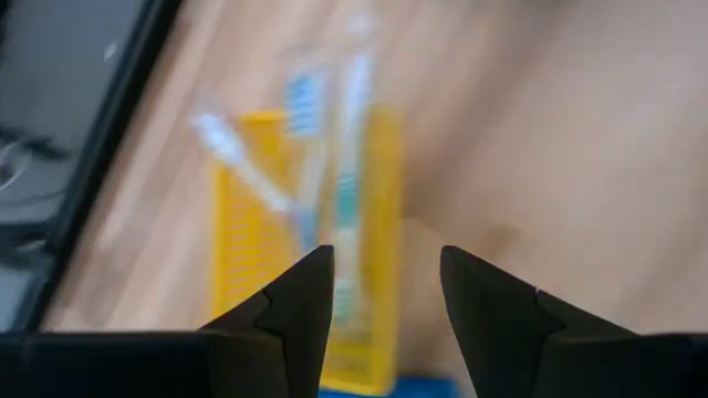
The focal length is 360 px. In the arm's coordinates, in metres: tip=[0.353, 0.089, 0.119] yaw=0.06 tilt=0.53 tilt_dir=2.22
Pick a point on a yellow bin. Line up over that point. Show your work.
Yellow bin: pixel (239, 231)
Going straight down, the gripper lands at: (435, 248)
Gap right in the image ~ -0.116 m
Gap up in the image ~ 0.011 m
Image right, in the arm's axes = (cos(yaw), sin(yaw)) = (cos(0.06), sin(0.06)) = (0.998, 0.060)
Image up, in the arm's axes = (-sin(yaw), cos(yaw)) = (-0.060, 0.998)
Move = gap right * image right + gap up * image up = -0.116 * (0.998, 0.060) + 0.011 * (-0.060, 0.998) = (-0.116, 0.004) m
Target = tip + move = (0.353, 0.089) + (-0.116, 0.004) = (0.237, 0.093) m
Distance to move = sqrt((-0.116)**2 + 0.004**2) = 0.116 m
Lined up already (within 0.02 m)? 0.116 >= 0.02, so no
